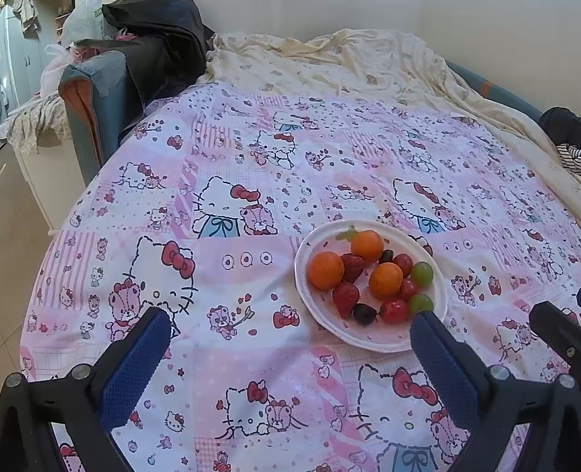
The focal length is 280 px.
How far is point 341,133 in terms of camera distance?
0.60 m

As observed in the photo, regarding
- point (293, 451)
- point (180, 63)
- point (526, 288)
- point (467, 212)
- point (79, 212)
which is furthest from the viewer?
point (180, 63)

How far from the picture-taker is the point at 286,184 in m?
0.45

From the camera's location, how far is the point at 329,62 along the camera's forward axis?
118.7 cm

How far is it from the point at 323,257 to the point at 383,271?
0.240ft

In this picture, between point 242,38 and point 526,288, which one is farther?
point 242,38

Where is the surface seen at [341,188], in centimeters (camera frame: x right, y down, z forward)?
(8.9, -8.2, 47.9)

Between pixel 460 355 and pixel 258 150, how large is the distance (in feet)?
1.64

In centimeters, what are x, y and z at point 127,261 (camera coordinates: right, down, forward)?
(-18.5, 3.0, 28.4)

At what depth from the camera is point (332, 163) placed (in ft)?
1.72

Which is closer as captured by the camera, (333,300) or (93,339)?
(93,339)

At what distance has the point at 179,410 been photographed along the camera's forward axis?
7.72 inches

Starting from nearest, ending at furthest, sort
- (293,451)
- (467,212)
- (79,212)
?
(293,451) → (79,212) → (467,212)

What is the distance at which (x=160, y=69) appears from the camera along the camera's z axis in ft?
2.47

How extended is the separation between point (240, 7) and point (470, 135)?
130.0 cm

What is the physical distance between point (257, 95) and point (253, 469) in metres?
0.90

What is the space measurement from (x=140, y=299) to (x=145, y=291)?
0.035ft

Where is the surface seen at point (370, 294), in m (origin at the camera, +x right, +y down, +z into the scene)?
(0.098, 0.072, 0.338)

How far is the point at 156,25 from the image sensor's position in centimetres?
76.9

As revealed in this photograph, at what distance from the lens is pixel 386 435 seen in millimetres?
196

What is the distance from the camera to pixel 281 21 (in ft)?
4.08

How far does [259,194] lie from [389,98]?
0.84 m
